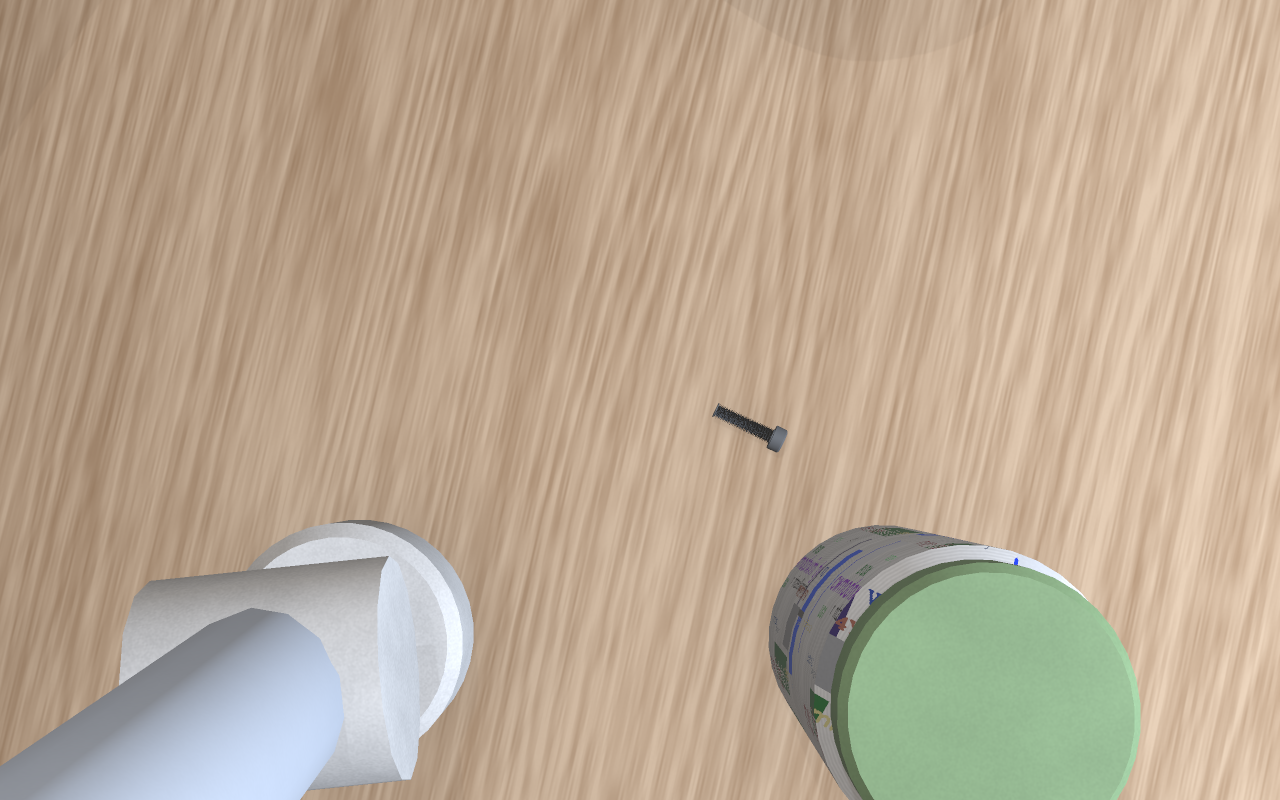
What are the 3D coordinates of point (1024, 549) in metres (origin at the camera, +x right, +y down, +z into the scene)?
(0.120, 0.047, 0.455)

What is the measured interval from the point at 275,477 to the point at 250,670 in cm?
17.8

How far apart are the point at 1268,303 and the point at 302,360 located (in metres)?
0.304

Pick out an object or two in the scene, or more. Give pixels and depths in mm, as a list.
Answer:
- bolt [753,427]: 451 mm

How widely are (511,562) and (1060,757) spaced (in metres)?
0.197

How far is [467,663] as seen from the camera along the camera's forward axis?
1.449ft

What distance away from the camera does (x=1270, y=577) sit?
45.4cm

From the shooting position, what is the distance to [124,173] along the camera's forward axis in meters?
0.461

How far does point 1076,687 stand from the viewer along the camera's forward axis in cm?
30.9

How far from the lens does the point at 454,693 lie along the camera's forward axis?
0.434m

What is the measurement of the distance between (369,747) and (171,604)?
0.057 meters

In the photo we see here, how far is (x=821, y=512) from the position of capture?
0.455 m

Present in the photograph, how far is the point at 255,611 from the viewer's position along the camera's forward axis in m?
0.331

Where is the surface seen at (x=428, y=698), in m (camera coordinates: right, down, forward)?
(-0.061, 0.086, 0.418)

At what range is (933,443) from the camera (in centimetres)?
45.6

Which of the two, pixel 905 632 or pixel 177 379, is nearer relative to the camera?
pixel 905 632

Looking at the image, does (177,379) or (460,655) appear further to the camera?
(177,379)

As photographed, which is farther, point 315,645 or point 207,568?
point 207,568
